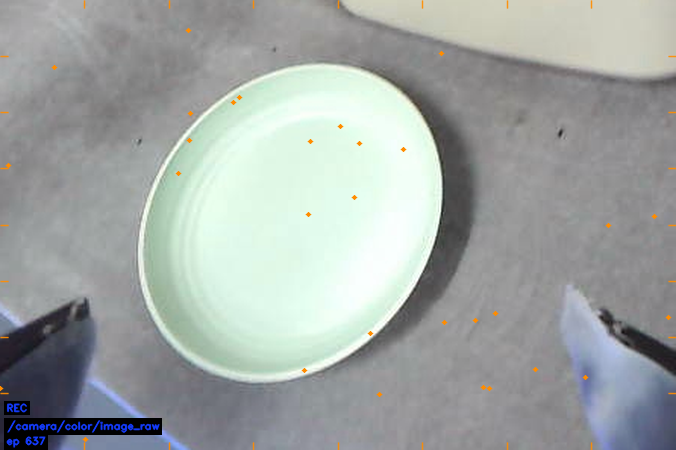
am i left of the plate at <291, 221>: no
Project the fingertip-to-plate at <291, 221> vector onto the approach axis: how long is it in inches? 10.7 inches
